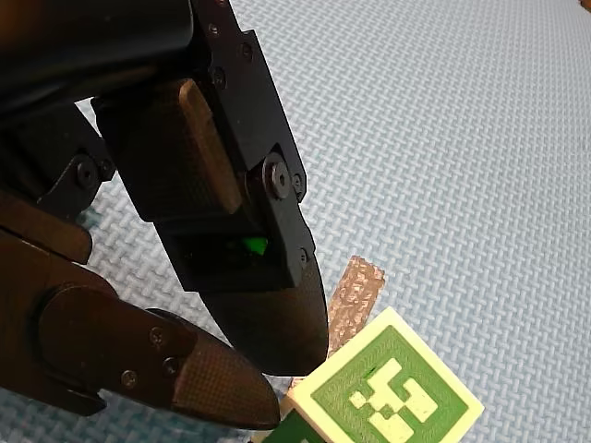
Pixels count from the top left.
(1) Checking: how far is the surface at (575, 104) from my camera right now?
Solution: Approximately 0.287 m.
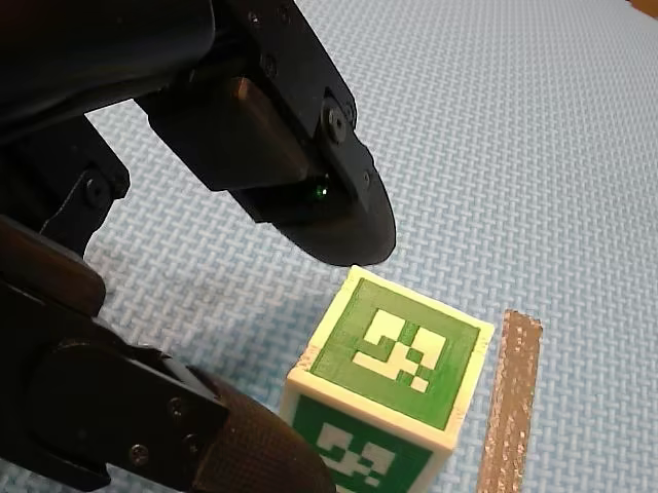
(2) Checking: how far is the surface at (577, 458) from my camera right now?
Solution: Approximately 0.152 m.
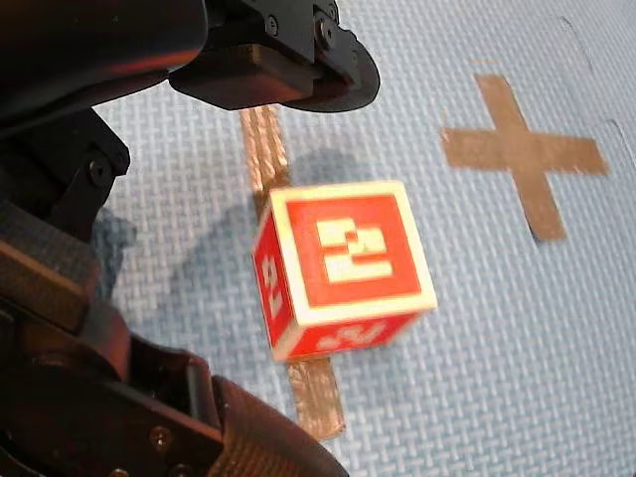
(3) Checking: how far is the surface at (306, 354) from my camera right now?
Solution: Approximately 0.164 m.
